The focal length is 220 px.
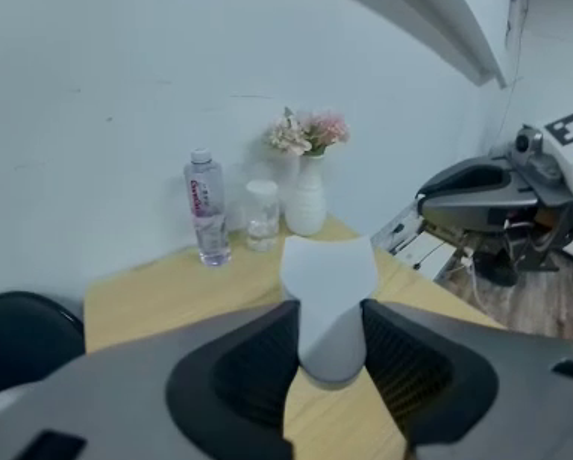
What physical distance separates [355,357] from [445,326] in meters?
0.05

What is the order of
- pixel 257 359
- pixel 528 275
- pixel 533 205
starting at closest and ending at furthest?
pixel 257 359
pixel 533 205
pixel 528 275

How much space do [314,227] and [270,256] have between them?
12.3cm

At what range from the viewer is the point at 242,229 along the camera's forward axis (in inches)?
22.31

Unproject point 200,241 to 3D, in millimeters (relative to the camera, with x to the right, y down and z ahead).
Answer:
(-166, 24, 436)

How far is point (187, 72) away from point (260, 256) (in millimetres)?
383

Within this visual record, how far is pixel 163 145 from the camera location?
0.37 metres

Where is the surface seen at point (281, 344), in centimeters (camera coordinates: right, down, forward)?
(-0.3, 4.7, 9.0)

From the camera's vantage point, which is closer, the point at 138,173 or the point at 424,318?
the point at 424,318

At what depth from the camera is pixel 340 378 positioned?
9.8 centimetres

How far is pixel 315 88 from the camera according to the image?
47.1 centimetres

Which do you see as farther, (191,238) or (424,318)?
(191,238)

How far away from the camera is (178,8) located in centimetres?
24.7

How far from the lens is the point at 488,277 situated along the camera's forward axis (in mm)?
1297

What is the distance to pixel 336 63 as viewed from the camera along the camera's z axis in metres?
0.46

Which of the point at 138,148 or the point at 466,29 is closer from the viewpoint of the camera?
the point at 138,148

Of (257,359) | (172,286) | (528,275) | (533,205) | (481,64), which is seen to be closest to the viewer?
(257,359)

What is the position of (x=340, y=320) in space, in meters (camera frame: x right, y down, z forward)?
(0.025, 0.043, 0.103)

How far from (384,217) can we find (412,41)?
79.4 centimetres

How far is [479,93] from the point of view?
119.7cm

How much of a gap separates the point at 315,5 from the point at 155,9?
0.33m

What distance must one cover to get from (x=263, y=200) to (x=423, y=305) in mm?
372

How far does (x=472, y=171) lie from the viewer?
0.568ft
